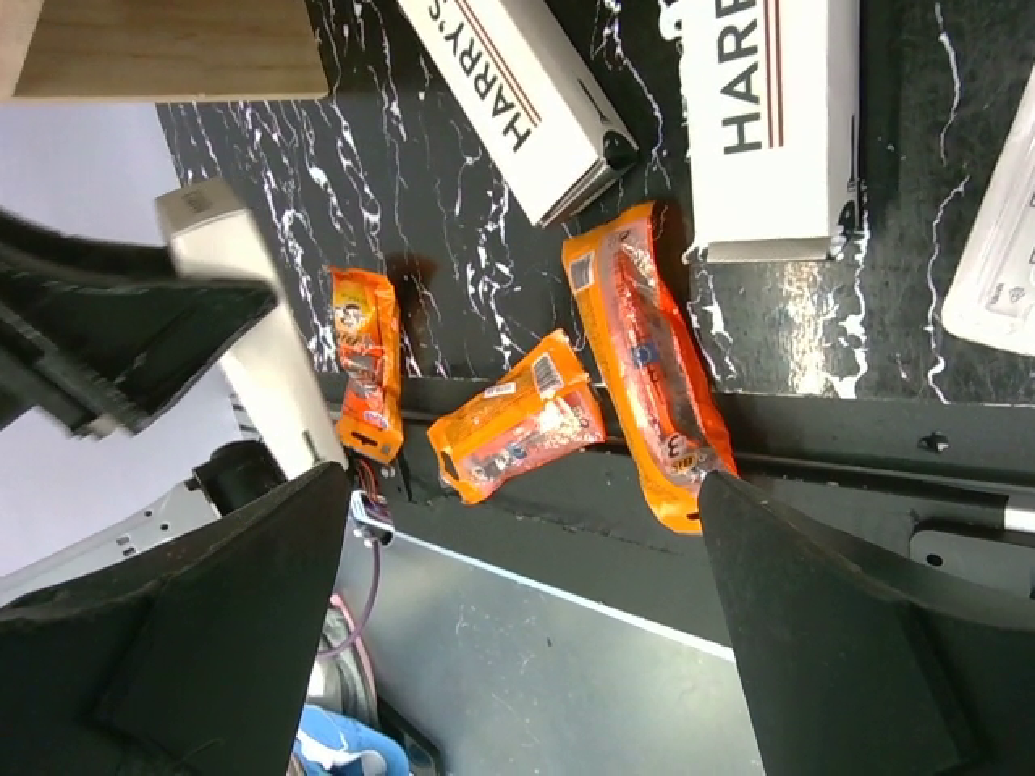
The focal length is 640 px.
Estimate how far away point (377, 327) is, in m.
0.50
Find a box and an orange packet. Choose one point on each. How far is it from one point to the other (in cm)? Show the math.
Box: pixel (558, 144), depth ~ 30.8 cm
Orange packet: pixel (676, 437), depth ~ 32.6 cm
Offset in the image plane ~ 15.7 cm
Depth offset = 32.6 - 30.8 = 1.8 cm
Distance = sqrt(offset in the image plane**2 + depth offset**2) = sqrt(15.7**2 + 1.8**2) = 15.8 cm
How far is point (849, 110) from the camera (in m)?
0.23
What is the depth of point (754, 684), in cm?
11.1
